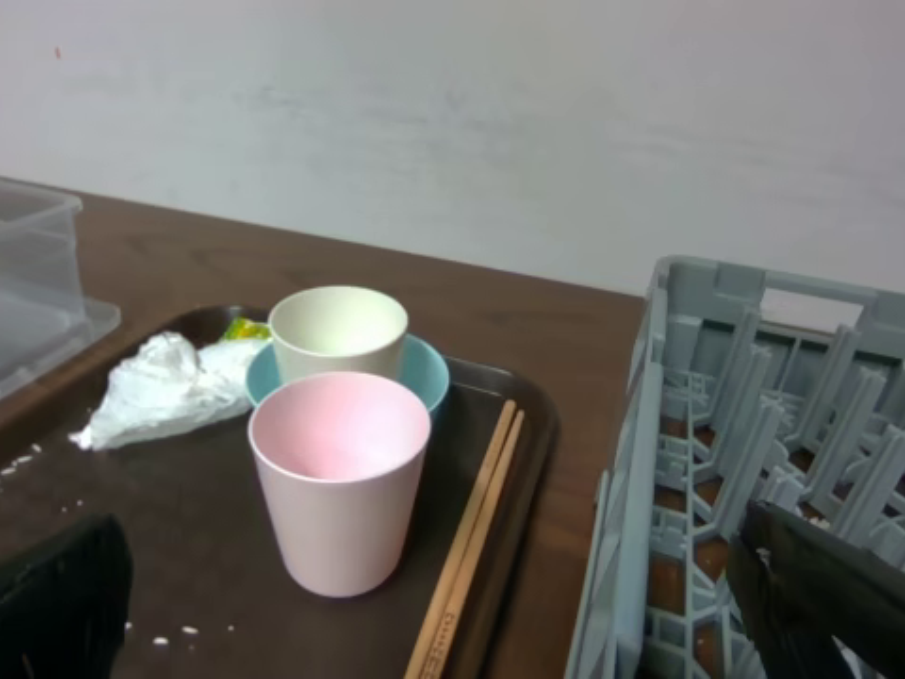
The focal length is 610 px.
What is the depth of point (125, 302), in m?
0.529
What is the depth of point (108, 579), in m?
0.089
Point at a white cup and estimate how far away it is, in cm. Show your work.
Pixel: (340, 323)
Edge pixels: (272, 335), (406, 331)
Apparent size = √((406 - 272)² + (335 - 331)²) = 134 px
Actual size ≈ 7.1 cm
Depth = focal length · actual size / apparent size = 610 · 7.1 / 134 = 32.3 cm
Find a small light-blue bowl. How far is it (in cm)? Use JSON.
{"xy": [423, 378], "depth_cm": 37.4}
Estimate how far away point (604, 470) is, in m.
0.366
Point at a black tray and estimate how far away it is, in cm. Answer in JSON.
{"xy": [244, 625], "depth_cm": 26.7}
